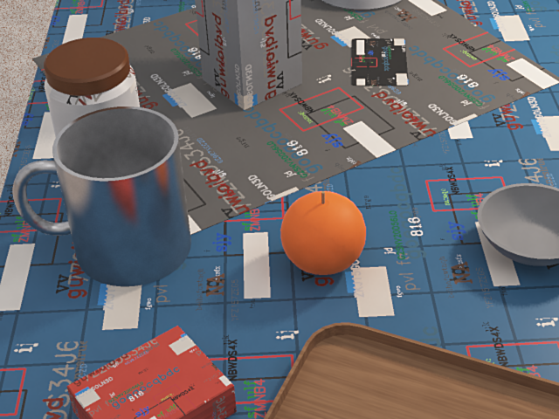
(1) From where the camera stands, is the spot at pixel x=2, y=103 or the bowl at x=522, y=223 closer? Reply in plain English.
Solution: Comparing the spot at pixel x=2, y=103 with the bowl at x=522, y=223, the nearer to the camera is the bowl at x=522, y=223.
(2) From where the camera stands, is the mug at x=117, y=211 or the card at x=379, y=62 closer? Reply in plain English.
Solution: Comparing the mug at x=117, y=211 with the card at x=379, y=62, the nearer to the camera is the mug.
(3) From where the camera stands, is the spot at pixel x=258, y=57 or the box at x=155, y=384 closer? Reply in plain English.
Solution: Comparing the spot at pixel x=258, y=57 with the box at x=155, y=384, the nearer to the camera is the box at x=155, y=384.
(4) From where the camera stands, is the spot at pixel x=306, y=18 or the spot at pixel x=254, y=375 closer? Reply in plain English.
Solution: Comparing the spot at pixel x=306, y=18 with the spot at pixel x=254, y=375, the nearer to the camera is the spot at pixel x=254, y=375.
